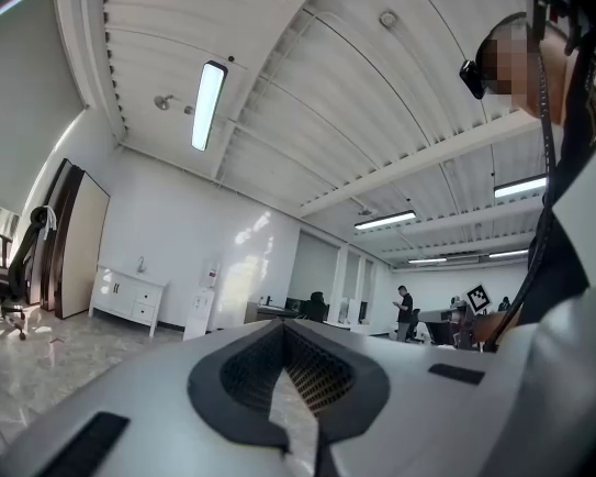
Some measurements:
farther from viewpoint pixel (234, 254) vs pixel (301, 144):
pixel (234, 254)
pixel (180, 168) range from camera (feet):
8.3
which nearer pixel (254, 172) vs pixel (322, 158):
pixel (322, 158)
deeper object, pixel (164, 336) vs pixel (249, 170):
pixel (249, 170)
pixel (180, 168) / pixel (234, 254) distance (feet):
6.4
